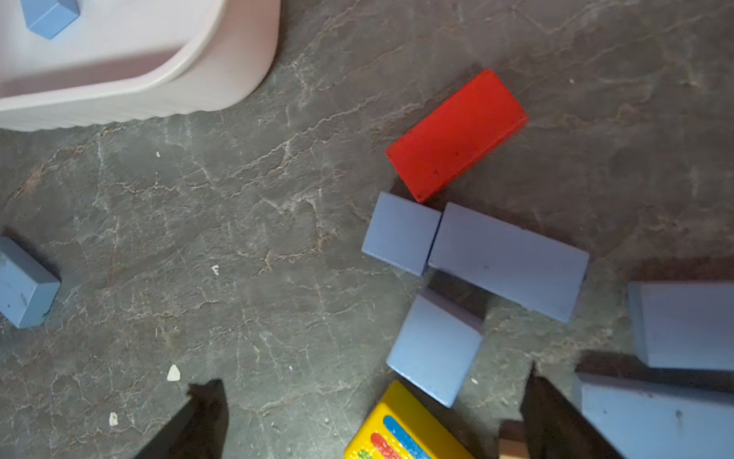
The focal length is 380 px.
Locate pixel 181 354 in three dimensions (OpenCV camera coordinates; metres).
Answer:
(-0.104, 0.064, 0.226)

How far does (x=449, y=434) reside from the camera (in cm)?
18.1

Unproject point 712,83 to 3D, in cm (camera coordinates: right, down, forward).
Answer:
(14.7, -5.8, 15.7)

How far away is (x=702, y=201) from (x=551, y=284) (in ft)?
0.232

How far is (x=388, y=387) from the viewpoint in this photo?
0.590 feet

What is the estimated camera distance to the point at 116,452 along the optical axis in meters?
0.235

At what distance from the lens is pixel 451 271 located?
17.2 cm

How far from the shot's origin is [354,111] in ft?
0.663

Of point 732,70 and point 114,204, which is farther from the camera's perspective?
point 114,204

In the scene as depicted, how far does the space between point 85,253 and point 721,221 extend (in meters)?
0.339

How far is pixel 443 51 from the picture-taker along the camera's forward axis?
189mm

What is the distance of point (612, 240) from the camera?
0.167 meters

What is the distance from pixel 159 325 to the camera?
0.231 metres

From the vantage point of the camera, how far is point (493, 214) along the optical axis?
0.593 ft

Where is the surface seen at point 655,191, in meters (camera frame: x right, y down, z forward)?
(0.123, -0.016, 0.162)

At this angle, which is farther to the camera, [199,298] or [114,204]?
[114,204]

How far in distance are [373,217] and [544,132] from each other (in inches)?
3.47

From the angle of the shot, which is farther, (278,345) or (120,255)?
(120,255)

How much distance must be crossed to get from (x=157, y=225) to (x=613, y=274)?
244 millimetres

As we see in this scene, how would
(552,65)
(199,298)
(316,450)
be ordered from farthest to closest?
(199,298), (316,450), (552,65)

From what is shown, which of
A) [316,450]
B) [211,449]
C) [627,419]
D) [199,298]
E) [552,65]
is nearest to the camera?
[211,449]

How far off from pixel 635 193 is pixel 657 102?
0.039 metres

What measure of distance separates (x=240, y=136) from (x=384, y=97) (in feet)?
0.287
